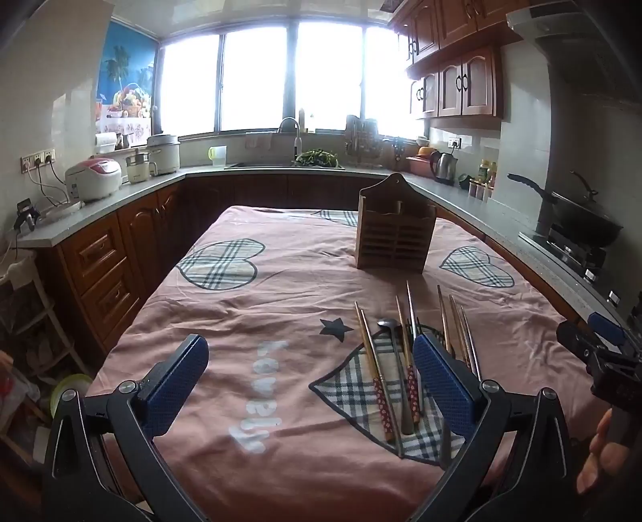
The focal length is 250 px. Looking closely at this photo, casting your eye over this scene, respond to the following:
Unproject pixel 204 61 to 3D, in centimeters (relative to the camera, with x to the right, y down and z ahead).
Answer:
(-99.2, -192.1, 161.3)

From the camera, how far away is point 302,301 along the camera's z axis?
1.208 ft

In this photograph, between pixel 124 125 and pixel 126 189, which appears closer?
pixel 126 189

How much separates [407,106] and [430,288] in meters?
2.012

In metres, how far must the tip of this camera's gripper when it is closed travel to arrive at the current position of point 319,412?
0.135

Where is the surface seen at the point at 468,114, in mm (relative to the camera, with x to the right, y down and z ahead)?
(867, -811, 956)

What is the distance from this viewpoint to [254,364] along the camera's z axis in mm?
262

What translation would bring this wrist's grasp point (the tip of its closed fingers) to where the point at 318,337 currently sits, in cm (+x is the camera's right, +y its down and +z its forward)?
(1.2, 5.8, 17.4)

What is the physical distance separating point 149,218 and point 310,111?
1.536m

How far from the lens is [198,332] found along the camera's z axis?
29.9 centimetres

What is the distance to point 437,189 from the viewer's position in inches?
45.42

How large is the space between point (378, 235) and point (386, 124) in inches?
79.13

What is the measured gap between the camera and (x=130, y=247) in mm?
961

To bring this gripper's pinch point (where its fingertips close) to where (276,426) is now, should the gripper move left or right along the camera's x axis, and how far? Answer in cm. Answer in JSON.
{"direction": "left", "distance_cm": 2.9}

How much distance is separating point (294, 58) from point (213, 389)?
96.12 inches

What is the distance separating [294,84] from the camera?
1.785 m

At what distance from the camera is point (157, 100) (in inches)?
67.08

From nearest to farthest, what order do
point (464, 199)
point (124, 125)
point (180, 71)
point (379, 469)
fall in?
point (379, 469), point (464, 199), point (124, 125), point (180, 71)

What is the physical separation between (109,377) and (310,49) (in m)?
2.535

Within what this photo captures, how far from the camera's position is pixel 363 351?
0.289m

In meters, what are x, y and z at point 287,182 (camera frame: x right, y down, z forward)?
(-0.132, -0.508, 1.491)

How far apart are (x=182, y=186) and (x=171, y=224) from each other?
0.281 metres

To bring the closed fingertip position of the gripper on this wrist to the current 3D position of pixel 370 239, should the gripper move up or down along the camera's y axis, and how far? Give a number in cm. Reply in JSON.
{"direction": "up", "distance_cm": 7.9}

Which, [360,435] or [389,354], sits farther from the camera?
[389,354]

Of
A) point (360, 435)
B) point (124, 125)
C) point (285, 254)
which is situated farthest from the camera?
point (124, 125)

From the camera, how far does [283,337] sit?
0.301 metres

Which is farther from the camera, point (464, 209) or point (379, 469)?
point (464, 209)
